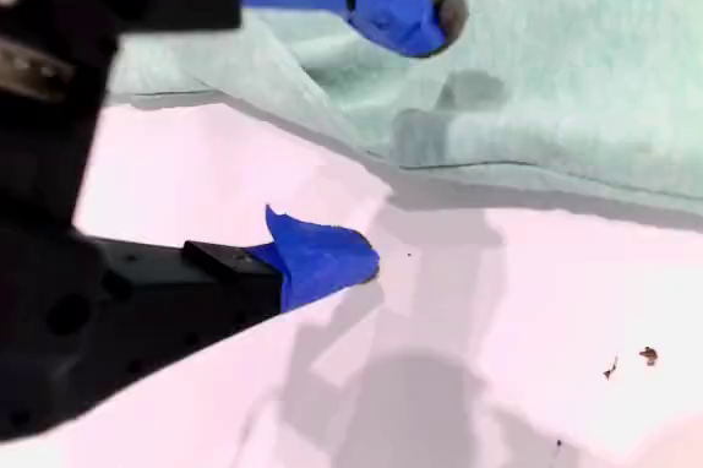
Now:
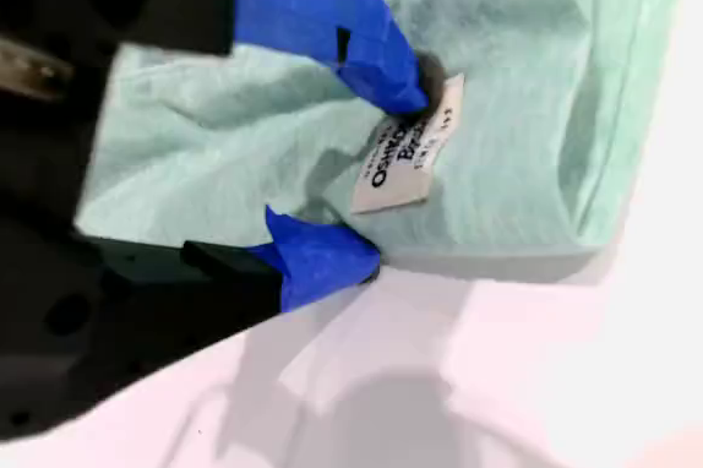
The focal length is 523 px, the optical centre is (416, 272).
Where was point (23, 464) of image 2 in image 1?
[215, 373]
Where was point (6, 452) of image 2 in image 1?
[194, 363]
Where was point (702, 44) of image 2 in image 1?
out of view
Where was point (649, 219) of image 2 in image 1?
out of view
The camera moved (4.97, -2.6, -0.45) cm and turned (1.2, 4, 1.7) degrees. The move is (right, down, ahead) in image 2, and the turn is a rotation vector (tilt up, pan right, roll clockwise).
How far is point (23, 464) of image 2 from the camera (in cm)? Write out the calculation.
Match in image 1: (215, 373)
Lens distortion: too large to triangulate
Depth ~ 17.8 cm
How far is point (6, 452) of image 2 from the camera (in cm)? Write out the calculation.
Match in image 1: (194, 363)
Lens distortion: too large to triangulate
Depth ~ 18.4 cm
